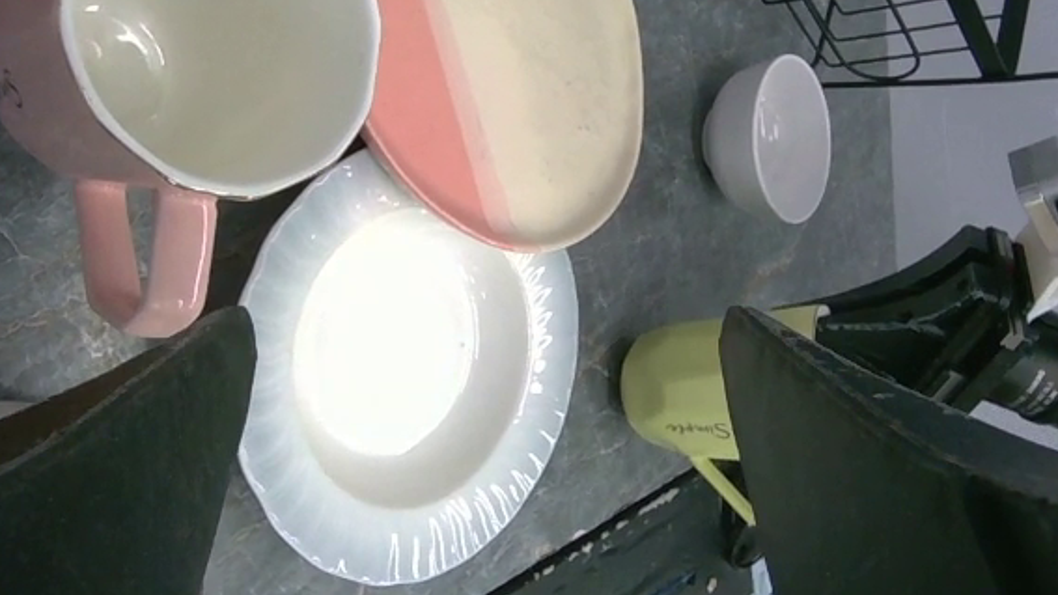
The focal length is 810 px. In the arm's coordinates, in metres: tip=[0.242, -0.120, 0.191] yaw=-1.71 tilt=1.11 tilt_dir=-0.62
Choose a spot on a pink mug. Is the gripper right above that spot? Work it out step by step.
Pink mug: at (178, 45)
Where the gripper would land: (130, 286)
Offset right in the picture ≈ 0.006 m
Offset up in the picture ≈ 0.082 m
Picture right, in the arm's axes = (cos(yaw), sin(yaw)) = (cos(-1.71), sin(-1.71)) = (-0.139, -0.990)
Picture up, in the arm's axes = (-sin(yaw), cos(yaw)) = (0.990, -0.139)
Move = offset right × picture right + offset up × picture up = 0.006 × (-0.139, -0.990) + 0.082 × (0.990, -0.139) = (0.080, -0.017) m
Goal = tip + move = (0.242, -0.120) + (0.080, -0.017) = (0.322, -0.137) m
Length of the move = √(0.080² + (-0.017)²) = 0.082 m
Lined up (within 0.02 m)? 0.082 ≥ 0.02, so no
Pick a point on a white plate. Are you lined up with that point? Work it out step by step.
White plate: at (415, 321)
Where the gripper would land: (130, 286)
Offset right in the picture ≈ 0.121 m
Offset up in the picture ≈ -0.020 m
Picture right, in the arm's axes = (cos(yaw), sin(yaw)) = (cos(-1.71), sin(-1.71)) = (-0.139, -0.990)
Picture up, in the arm's axes = (-sin(yaw), cos(yaw)) = (0.990, -0.139)
Move = offset right × picture right + offset up × picture up = 0.121 × (-0.139, -0.990) + (-0.020) × (0.990, -0.139) = (-0.037, -0.117) m
Goal = tip + move = (0.242, -0.120) + (-0.037, -0.117) = (0.205, -0.237) m
Length of the move = √((-0.037)² + (-0.117)²) = 0.123 m
Lined up (within 0.02 m)? 0.123 ≥ 0.02, so no
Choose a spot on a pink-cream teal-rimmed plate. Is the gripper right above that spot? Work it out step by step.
Pink-cream teal-rimmed plate: at (502, 131)
Where the gripper would land: (130, 286)
Offset right in the picture ≈ 0.145 m
Offset up in the picture ≈ 0.064 m
Picture right, in the arm's axes = (cos(yaw), sin(yaw)) = (cos(-1.71), sin(-1.71)) = (-0.139, -0.990)
Picture up, in the arm's axes = (-sin(yaw), cos(yaw)) = (0.990, -0.139)
Move = offset right × picture right + offset up × picture up = 0.145 × (-0.139, -0.990) + 0.064 × (0.990, -0.139) = (0.043, -0.152) m
Goal = tip + move = (0.242, -0.120) + (0.043, -0.152) = (0.285, -0.272) m
Length of the move = √(0.043² + (-0.152)²) = 0.158 m
Lined up (within 0.02 m)? 0.158 ≥ 0.02, so no
